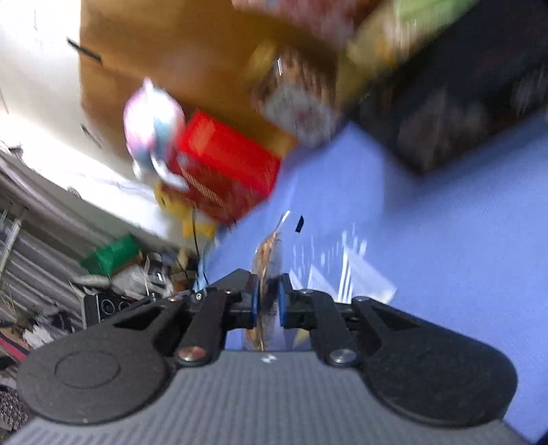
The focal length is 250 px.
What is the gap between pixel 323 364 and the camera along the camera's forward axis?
52 millimetres

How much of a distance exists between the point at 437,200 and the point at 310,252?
0.471 feet

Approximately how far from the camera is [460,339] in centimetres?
5.0

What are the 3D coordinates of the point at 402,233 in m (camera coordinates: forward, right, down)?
(0.160, 0.095, 0.010)

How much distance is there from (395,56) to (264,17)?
0.277 meters

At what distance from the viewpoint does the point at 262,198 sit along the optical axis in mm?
474

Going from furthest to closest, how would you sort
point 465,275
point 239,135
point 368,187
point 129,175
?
point 129,175
point 239,135
point 368,187
point 465,275

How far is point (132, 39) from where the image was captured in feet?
1.089

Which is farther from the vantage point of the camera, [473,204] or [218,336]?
[473,204]

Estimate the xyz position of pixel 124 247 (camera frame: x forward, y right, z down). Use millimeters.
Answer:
(874, -556, 108)

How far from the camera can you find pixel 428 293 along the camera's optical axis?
12.1 centimetres

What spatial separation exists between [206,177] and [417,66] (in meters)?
0.407

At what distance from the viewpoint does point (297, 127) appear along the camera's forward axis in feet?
1.114

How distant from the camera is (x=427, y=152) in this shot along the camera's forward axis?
5.50 inches

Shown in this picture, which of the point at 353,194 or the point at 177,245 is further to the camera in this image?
the point at 177,245

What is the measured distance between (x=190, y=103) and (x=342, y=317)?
1.667ft

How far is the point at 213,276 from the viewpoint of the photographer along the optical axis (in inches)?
21.44

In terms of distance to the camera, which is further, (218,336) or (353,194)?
(353,194)

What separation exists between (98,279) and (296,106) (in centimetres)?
89.9

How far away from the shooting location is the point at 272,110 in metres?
0.325

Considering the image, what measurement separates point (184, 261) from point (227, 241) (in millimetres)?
355

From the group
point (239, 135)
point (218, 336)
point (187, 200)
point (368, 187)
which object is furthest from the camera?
point (187, 200)

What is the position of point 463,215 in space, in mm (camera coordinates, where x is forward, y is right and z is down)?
(118, 117, -2)
